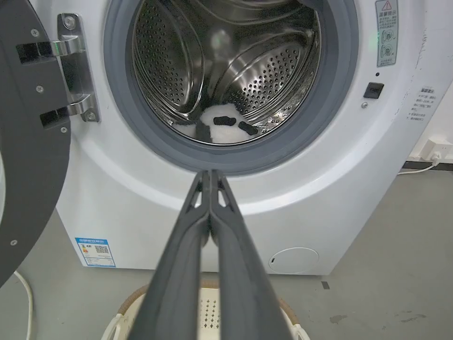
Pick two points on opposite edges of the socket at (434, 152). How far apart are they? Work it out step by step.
Real span ~ 10.4 cm
Edge pixels: (429, 161), (442, 139)
Span in pixels = sqrt((442 - 429)**2 + (161 - 139)**2) = 26 px
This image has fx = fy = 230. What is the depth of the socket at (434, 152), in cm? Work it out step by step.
Distance = focal length * real span / span in pixels = 230 * 10.4 / 26 = 92.0 cm
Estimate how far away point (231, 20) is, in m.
0.353
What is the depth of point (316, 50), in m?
0.334
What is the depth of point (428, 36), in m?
0.264
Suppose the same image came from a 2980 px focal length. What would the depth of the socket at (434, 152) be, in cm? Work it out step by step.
Distance = focal length * real span / span in pixels = 2980 * 10.4 / 26 = 1192.0 cm
